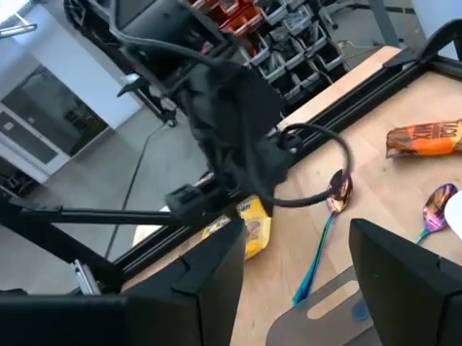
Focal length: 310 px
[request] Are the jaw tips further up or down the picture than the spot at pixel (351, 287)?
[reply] up
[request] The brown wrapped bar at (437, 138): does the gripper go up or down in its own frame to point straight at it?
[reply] down
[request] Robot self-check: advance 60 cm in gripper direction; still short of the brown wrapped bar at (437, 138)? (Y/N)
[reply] N
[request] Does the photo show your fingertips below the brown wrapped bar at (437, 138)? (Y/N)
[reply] Y
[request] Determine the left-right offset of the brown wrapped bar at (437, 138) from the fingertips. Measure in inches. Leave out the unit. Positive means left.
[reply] -8.1
